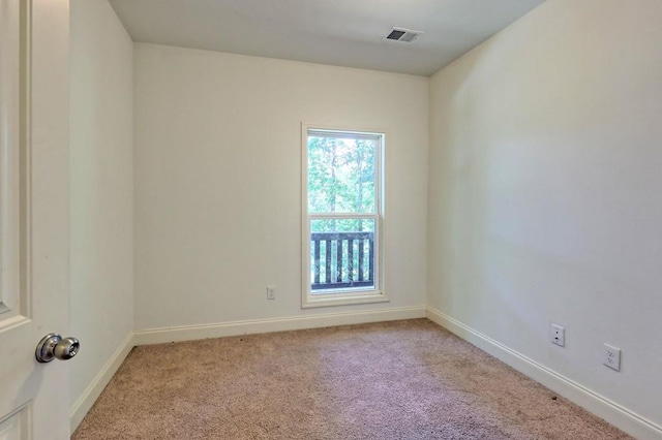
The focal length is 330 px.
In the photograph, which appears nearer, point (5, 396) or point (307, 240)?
point (5, 396)

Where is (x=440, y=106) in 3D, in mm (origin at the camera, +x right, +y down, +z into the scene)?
(1064, -1104, 3223)

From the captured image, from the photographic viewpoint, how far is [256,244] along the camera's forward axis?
297 centimetres

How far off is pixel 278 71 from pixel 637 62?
8.08ft

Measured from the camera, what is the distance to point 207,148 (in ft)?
9.27

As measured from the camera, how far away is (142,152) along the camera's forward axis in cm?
270

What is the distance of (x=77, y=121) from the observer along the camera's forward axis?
1705 millimetres

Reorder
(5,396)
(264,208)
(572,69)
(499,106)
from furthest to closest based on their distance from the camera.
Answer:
(264,208) > (499,106) > (572,69) > (5,396)

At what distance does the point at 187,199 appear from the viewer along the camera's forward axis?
2.80 metres

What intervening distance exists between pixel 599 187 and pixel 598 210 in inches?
5.0

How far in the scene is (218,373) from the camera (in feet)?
7.40

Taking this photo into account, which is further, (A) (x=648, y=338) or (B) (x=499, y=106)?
(B) (x=499, y=106)

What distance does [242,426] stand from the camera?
1713mm

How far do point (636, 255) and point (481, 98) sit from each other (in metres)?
1.59

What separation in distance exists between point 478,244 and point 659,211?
125 cm

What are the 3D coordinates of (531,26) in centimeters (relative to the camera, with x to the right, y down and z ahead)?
(136, -131, 224)

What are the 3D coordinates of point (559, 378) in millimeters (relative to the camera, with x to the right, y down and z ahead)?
(1413, 984, 2049)

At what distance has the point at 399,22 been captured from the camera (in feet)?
7.84

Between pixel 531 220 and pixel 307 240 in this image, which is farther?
pixel 307 240

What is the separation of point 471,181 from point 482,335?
1.28 metres

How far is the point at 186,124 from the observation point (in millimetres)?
2773

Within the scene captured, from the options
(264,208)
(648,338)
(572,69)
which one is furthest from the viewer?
(264,208)

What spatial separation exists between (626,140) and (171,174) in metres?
3.04
